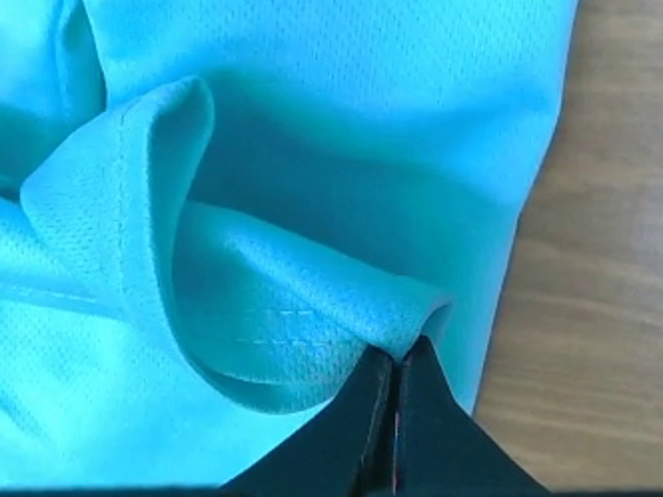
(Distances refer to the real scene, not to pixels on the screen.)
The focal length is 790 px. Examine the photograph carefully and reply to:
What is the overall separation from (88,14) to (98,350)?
0.072 metres

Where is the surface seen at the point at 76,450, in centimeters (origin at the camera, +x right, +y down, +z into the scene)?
(-6.1, 4.9, 19.9)

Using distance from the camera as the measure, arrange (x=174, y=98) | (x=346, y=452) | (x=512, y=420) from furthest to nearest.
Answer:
(x=512, y=420), (x=174, y=98), (x=346, y=452)

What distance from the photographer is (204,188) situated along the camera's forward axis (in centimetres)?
18.0

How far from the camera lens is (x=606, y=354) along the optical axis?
189 mm

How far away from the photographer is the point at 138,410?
188 mm

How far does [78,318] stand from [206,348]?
0.044 metres

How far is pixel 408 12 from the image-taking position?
15.3 cm

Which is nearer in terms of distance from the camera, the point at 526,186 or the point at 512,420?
the point at 526,186

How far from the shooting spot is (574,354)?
7.55 inches

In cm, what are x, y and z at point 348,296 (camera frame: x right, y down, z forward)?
(0.3, 0.8, 14.0)

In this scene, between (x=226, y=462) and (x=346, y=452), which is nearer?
(x=346, y=452)

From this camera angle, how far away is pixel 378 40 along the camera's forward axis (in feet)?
0.514

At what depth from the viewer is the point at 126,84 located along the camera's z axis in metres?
0.174

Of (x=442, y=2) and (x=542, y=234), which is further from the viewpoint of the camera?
(x=542, y=234)

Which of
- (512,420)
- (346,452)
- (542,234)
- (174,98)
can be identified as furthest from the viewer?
(512,420)

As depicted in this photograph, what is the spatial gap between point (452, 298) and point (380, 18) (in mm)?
57

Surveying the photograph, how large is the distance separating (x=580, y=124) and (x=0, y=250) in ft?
0.398

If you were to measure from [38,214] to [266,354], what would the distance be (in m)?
0.050

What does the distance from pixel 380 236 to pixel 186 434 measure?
0.222 feet

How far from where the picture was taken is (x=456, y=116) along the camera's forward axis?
0.160 meters

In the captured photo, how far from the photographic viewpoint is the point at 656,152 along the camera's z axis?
0.164m

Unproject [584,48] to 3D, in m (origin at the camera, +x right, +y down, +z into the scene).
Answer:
(0.053, -0.042, 0.159)
